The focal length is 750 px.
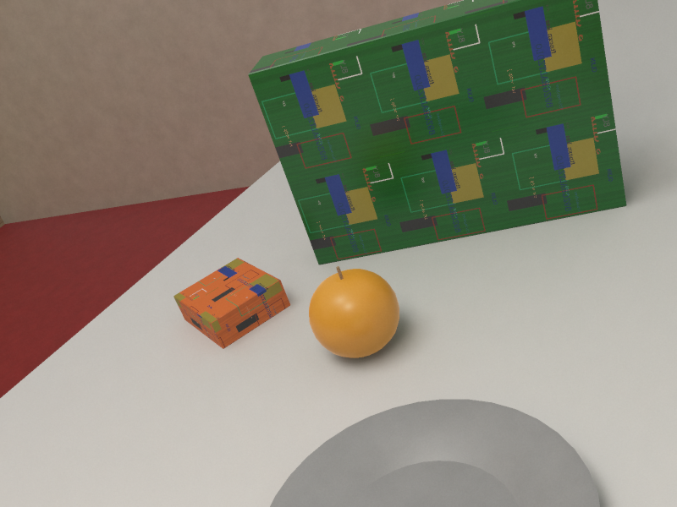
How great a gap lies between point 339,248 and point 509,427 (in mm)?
301

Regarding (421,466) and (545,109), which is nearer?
(421,466)

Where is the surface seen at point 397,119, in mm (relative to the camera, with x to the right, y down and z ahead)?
(50, -113, 635)

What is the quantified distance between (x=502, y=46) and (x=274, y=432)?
0.343 metres

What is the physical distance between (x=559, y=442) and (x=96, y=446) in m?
0.351

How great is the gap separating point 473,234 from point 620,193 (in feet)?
0.424

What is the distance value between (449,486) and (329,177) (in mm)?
321

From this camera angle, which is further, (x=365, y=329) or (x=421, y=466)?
(x=365, y=329)

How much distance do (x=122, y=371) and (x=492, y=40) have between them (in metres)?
0.420

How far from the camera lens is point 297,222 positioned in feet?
2.699

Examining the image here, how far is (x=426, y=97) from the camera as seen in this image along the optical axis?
0.621 meters

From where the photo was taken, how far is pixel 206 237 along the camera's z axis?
0.863 meters

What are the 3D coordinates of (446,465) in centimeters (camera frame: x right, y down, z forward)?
(6.4, 12.6, 44.9)

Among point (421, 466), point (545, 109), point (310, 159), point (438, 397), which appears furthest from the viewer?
point (310, 159)

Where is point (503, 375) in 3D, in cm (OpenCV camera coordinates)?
(11.2, 8.2, 50.8)

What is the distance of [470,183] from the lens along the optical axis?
2.151 feet

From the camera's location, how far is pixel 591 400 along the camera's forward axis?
0.463 meters

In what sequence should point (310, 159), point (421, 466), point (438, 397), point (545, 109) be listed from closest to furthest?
point (421, 466), point (438, 397), point (545, 109), point (310, 159)

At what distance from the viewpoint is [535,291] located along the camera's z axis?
57.9 cm

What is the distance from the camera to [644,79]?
873 mm

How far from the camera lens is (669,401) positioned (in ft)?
1.456

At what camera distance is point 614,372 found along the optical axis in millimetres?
479
